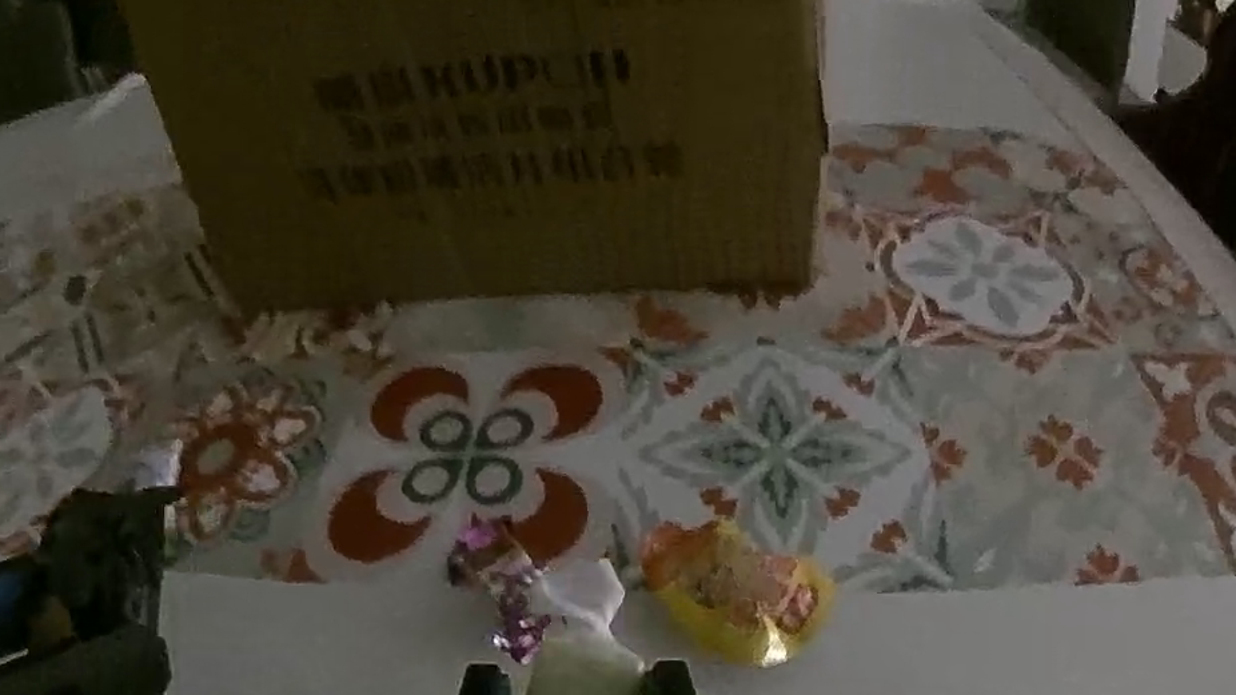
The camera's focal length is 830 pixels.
Does nudging the purple foil candy @ (501, 587) on its left side, as the camera sees it, move it closer or farther, relative to the yellow-orange packet @ (741, 595)?
Closer
From the camera's view, which side of the purple foil candy @ (501, 587) should you push, left or right, to slide it toward the yellow-orange packet @ (741, 595)?
Left
